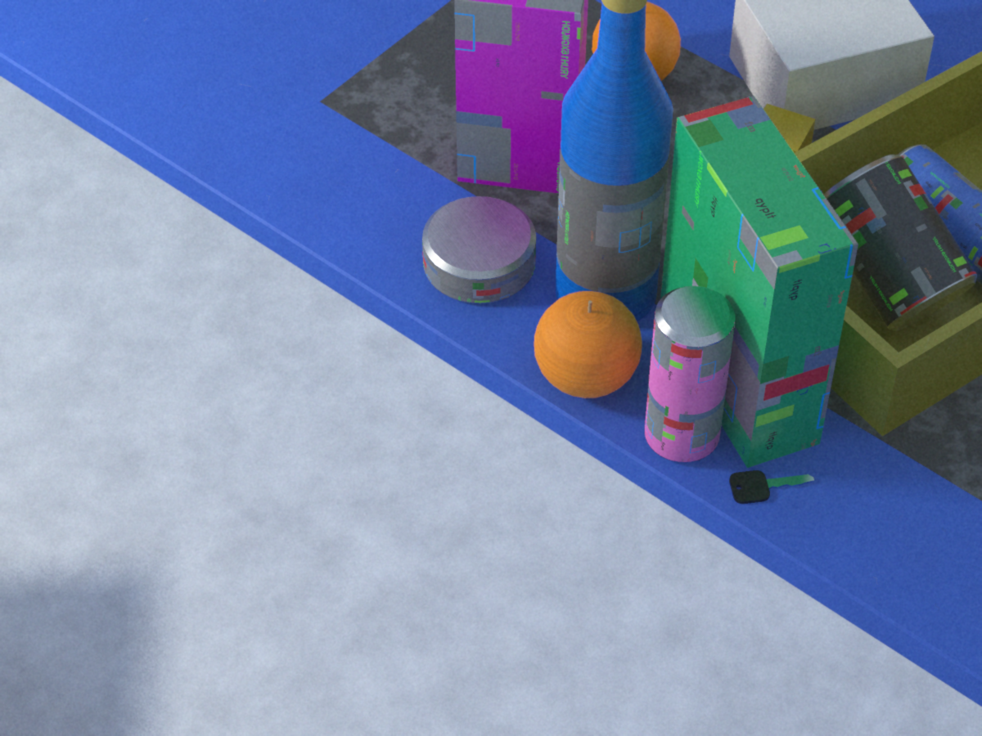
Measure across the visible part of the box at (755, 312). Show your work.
Actual span ≈ 24.0 cm
Edge pixels: (742, 458), (772, 123)
Apparent span = √((772 − 742)² + (458 − 123)²) = 336 px
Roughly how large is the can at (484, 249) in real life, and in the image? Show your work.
Actual span ≈ 8.4 cm
Edge pixels: (422, 249), (535, 249)
Apparent span = 535 − 422 = 113 px
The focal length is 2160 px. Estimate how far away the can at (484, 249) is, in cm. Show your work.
Depth = focal length × actual span / apparent span = 2160 × 8.4 / 113 = 160.6 cm
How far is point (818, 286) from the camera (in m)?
1.387
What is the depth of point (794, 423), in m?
1.495
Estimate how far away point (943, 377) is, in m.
1.531
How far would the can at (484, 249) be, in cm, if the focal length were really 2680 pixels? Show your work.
Depth = focal length × actual span / apparent span = 2680 × 8.4 / 113 = 199.2 cm
